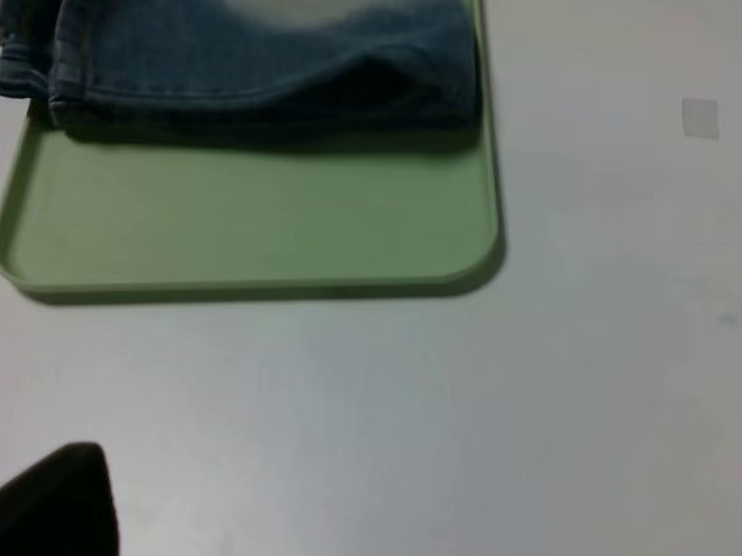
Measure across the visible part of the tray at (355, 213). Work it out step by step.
Physical span ~ 26.0 cm
Edge pixels: (12, 173), (491, 132)
Span in pixels = sqrt((491 - 12)**2 + (173 - 132)**2) = 481 px
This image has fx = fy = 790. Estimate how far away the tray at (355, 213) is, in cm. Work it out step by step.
Distance = focal length * physical span / span in pixels = 790 * 26.0 / 481 = 42.7 cm
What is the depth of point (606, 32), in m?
0.472
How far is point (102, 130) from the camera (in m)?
0.449
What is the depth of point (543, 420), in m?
0.348
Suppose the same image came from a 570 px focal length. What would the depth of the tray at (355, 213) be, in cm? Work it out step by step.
Distance = focal length * physical span / span in pixels = 570 * 26.0 / 481 = 30.8 cm
